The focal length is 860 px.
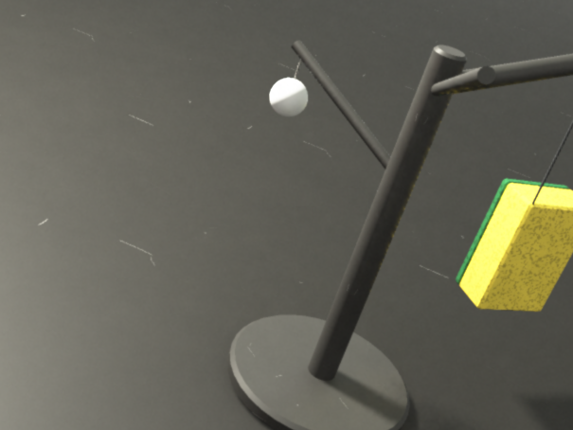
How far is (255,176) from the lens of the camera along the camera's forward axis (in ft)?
3.058

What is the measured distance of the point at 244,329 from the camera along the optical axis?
66.4 cm

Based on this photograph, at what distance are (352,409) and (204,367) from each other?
11.2 centimetres

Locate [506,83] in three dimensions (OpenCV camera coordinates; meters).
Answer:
(0.138, -0.083, 0.550)

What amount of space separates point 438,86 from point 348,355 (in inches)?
10.19

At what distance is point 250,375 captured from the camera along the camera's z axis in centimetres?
61.8

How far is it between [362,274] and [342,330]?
0.160 ft

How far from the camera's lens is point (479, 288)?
667 mm

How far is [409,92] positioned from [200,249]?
67.0cm

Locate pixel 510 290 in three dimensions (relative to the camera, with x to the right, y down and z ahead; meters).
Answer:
(0.171, 0.058, 0.667)

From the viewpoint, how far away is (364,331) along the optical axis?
73.5cm

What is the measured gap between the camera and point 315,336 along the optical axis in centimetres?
68.4

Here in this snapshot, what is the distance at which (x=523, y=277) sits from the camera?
663 mm

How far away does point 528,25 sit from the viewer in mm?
2043

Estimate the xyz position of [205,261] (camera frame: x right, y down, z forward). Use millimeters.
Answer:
(-72, 41, 756)

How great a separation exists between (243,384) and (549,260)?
0.251 m

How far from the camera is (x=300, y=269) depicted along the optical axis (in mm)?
793
